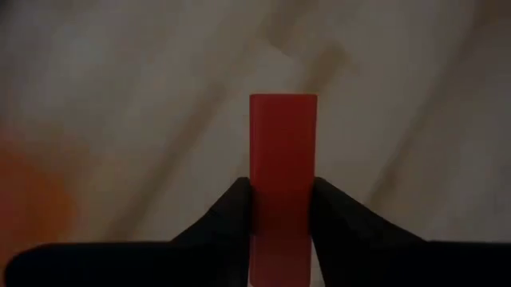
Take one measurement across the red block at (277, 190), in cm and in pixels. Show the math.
Real size ≈ 2.0 cm
Edges: (254, 190), (310, 190)
Size in the image = 310 - 254 = 56 px
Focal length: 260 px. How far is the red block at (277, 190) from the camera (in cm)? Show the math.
Distance from the camera = focal length · real size / size in the image = 260 · 2.0 / 56 = 9.3 cm
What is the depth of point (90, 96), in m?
0.228
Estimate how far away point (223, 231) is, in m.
0.063
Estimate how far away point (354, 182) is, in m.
0.195
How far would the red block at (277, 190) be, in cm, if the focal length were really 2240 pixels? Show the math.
Distance from the camera = focal length · real size / size in the image = 2240 · 2.0 / 56 = 80.0 cm
